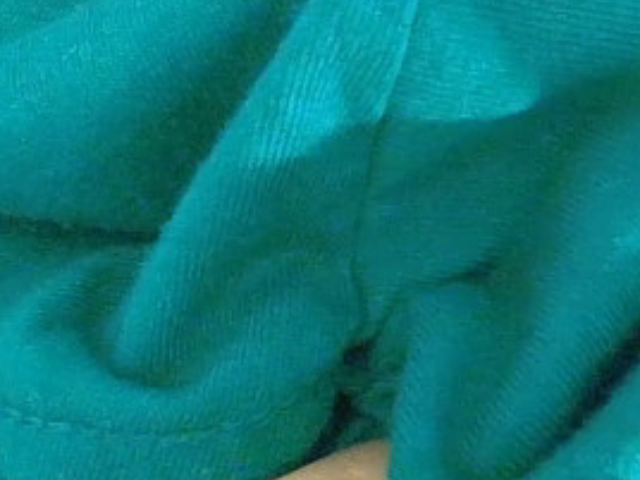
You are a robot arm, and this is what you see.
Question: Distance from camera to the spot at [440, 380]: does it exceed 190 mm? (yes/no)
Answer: no

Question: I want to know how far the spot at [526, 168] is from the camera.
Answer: Close to 9.6 cm.

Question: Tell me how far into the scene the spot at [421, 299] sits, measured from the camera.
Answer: About 9.4 cm from the camera.

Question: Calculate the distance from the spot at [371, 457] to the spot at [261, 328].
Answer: I get 1.8 cm.

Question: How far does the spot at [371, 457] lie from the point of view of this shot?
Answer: That's 8.8 cm.

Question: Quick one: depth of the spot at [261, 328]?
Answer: Maybe 9.7 cm.

